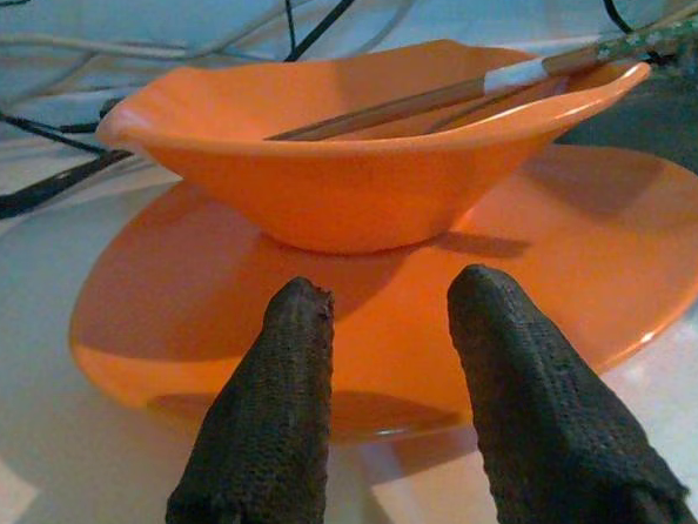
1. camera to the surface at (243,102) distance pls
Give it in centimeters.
about 24.5 centimeters
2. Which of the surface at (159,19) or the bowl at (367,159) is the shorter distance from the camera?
the bowl at (367,159)
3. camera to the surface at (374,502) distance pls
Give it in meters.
about 0.105 meters
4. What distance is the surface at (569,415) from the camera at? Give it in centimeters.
about 5.9 centimeters
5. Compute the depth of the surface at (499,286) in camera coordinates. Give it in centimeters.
about 8.7 centimeters
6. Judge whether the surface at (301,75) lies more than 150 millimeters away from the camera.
yes
